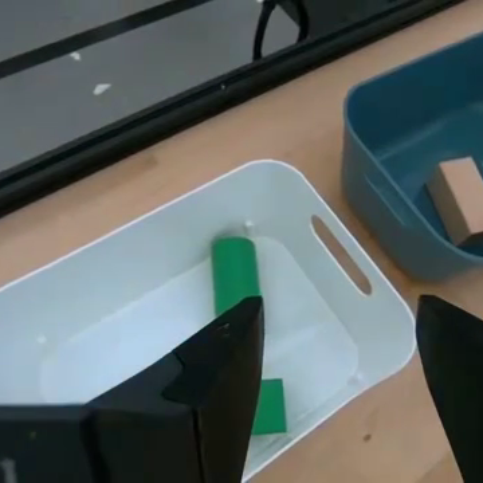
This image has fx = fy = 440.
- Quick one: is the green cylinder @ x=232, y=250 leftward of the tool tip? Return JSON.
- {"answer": true}
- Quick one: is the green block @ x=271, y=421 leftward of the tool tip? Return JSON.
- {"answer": true}
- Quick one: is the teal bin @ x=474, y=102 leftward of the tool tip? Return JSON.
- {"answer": false}
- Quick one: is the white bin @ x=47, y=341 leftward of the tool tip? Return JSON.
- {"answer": true}
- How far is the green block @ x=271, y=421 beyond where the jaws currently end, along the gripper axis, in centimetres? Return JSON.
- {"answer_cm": 10.0}
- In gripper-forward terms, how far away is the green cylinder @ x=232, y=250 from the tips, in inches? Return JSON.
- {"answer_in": 6.9}
